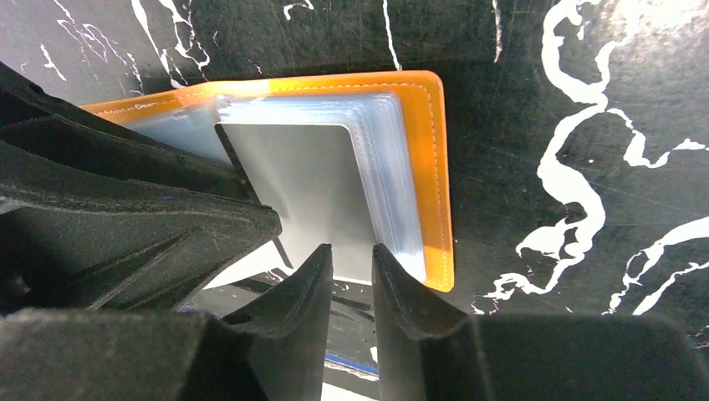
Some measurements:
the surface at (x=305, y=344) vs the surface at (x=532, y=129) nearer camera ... surface at (x=305, y=344)
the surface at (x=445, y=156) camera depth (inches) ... 4.7
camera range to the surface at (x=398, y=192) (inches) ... 5.1
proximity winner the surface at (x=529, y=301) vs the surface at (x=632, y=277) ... surface at (x=632, y=277)
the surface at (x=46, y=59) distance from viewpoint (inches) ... 6.3
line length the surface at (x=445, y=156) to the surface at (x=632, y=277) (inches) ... 3.4
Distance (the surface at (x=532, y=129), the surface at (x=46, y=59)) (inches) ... 7.9
